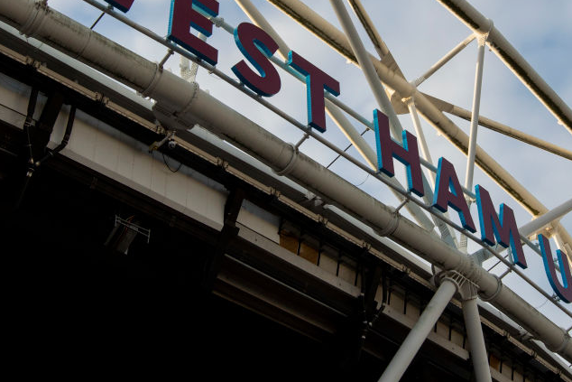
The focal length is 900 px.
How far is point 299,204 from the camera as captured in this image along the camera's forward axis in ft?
79.4

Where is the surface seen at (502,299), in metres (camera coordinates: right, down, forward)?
(6.68, 3.34, 27.39)

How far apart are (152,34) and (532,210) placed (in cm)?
3033

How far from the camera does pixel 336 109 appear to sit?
30.5 meters

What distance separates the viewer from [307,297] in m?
24.6

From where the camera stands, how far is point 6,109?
2019 centimetres

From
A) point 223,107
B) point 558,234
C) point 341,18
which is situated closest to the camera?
point 223,107

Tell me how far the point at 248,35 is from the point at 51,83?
5.18 metres

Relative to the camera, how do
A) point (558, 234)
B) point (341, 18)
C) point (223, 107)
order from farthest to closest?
1. point (558, 234)
2. point (341, 18)
3. point (223, 107)

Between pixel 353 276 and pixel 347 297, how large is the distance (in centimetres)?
64

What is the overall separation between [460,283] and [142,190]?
1002cm

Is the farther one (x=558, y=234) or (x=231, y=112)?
(x=558, y=234)

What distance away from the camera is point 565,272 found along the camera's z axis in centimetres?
3130

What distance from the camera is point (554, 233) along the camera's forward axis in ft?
141

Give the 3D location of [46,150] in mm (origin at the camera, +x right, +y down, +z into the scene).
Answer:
(-5299, -907, 20357)

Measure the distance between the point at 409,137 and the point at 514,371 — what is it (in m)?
9.80

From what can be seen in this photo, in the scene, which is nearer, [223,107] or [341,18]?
[223,107]

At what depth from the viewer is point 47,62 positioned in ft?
70.4

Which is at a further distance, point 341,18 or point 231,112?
point 341,18

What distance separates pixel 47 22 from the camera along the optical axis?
18994mm

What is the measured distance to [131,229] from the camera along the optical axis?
71.9 feet

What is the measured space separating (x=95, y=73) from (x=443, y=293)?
11.3 metres

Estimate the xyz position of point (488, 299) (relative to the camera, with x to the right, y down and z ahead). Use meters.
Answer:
(6.17, 3.31, 27.14)
